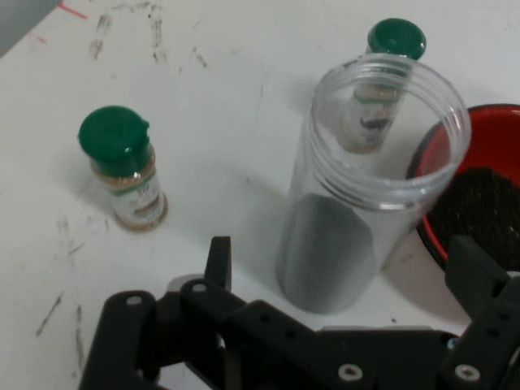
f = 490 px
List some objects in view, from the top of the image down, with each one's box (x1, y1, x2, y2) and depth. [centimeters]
spice jar with green lid: [338, 18, 426, 154], 39.1 cm
clear plastic jar: [277, 54, 470, 313], 19.8 cm
red bowl: [409, 105, 520, 268], 36.2 cm
spice jar with green lid: [79, 106, 167, 231], 27.1 cm

